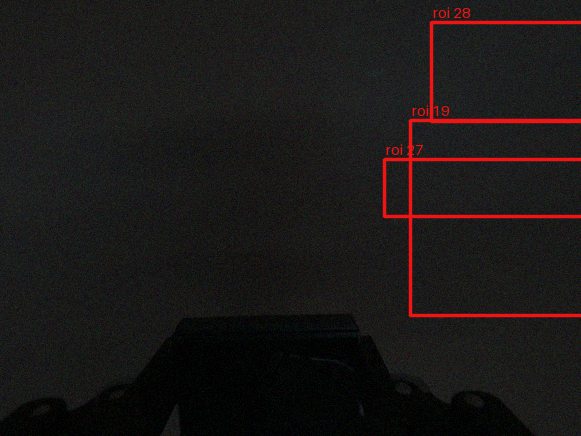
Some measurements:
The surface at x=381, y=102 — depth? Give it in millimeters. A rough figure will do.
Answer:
The depth is 224 mm.
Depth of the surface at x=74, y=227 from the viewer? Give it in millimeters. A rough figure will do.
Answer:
It's 260 mm away.
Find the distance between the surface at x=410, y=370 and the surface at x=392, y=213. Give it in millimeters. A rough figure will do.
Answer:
Around 128 mm, point to point.
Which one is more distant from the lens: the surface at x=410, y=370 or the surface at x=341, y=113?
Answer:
The surface at x=410, y=370 is further.
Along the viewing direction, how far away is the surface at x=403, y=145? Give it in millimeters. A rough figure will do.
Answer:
Maybe 230 mm.
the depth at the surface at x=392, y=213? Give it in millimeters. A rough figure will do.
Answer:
Maybe 243 mm.
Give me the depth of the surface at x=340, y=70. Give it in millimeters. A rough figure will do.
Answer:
I'd estimate 221 mm.
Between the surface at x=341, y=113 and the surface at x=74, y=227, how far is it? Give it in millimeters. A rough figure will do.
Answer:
Looks like 211 mm.
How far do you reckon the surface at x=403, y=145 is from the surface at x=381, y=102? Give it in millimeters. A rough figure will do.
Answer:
Approximately 32 mm.
